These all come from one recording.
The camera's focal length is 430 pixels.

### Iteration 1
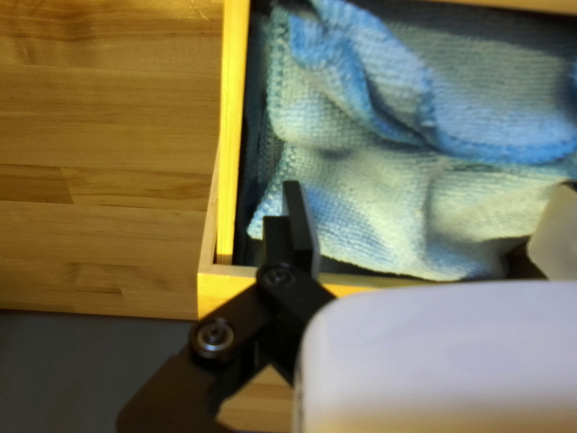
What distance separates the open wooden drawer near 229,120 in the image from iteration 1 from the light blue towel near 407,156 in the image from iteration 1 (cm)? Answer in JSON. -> {"answer_cm": 6.2}

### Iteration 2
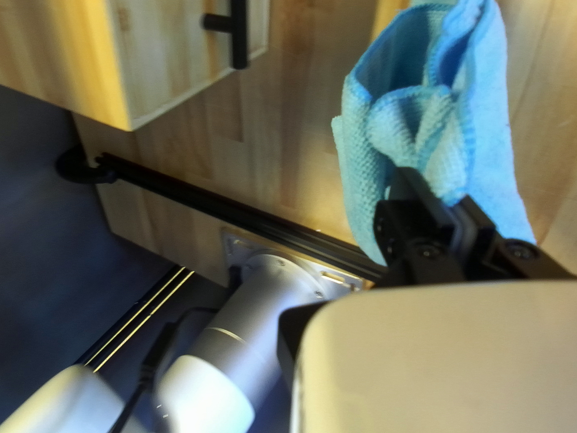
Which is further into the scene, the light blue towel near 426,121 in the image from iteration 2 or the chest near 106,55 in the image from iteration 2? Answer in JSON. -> {"answer": "chest"}
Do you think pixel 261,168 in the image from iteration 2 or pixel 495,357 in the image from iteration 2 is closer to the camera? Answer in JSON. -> {"answer": "pixel 495,357 in the image from iteration 2"}
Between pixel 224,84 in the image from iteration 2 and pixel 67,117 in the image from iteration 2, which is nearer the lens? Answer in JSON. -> {"answer": "pixel 224,84 in the image from iteration 2"}
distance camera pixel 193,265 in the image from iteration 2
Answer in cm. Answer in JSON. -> {"answer_cm": 62.5}
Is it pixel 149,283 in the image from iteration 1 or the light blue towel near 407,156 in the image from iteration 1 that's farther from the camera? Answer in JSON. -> {"answer": "pixel 149,283 in the image from iteration 1"}
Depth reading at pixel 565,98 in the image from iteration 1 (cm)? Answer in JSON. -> {"answer_cm": 13.2}
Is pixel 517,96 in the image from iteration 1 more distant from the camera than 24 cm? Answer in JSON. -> {"answer": false}
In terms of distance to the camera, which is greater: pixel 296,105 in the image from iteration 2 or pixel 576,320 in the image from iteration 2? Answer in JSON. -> {"answer": "pixel 296,105 in the image from iteration 2"}
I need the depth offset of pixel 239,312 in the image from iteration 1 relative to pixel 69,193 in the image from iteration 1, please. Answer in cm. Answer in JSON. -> {"answer_cm": -25.6}
